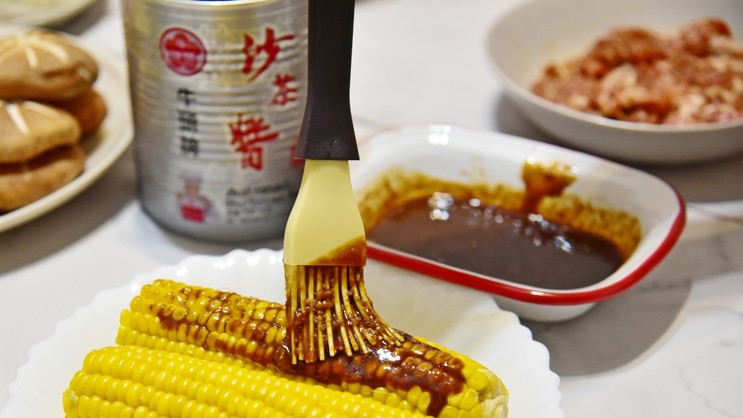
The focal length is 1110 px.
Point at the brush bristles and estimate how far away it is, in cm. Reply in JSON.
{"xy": [331, 313], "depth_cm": 43.1}
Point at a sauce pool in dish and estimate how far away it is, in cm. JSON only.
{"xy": [502, 226], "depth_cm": 55.4}
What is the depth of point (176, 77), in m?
0.511
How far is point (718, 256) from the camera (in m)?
0.562
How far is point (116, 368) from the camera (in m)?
0.429
